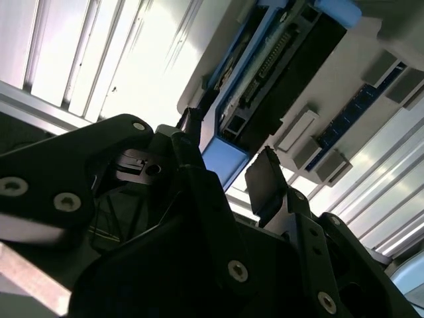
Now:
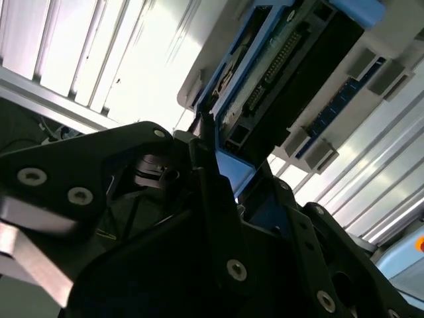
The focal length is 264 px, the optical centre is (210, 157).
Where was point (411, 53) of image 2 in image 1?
out of view
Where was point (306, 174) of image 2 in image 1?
[316, 185]
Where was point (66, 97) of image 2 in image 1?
[59, 106]
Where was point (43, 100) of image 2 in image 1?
[34, 110]
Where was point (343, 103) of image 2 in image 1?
[358, 111]
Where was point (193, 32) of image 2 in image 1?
[194, 36]
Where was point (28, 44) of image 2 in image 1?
[17, 51]
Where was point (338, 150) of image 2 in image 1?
[351, 160]
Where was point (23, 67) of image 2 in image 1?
[12, 76]
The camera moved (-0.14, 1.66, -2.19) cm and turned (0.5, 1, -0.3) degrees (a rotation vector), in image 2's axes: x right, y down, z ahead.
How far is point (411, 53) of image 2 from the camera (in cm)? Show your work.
Same point in image 1: out of view, so can't triangulate
Depth by eye ≈ 28.0 cm
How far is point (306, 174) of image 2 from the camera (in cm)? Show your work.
Same point in image 1: (316, 185)
Lens distortion: small
Corrected for the turn = (316, 185) rotated by (-0.5, -1, 0.3) degrees = (311, 188)
Parallax in y = 188 − 174 = 14 px
Pixels from centre = 188 − 157 = 31 px
Depth = (focal length × move down − pixels from centre × move ahead) ÷ parallax = (264 × 1.66 − 31 × (-2.19)) ÷ 14 = (438.24 − (-67.89)) ÷ 14 = 506.13 ÷ 14 = 36.2 cm
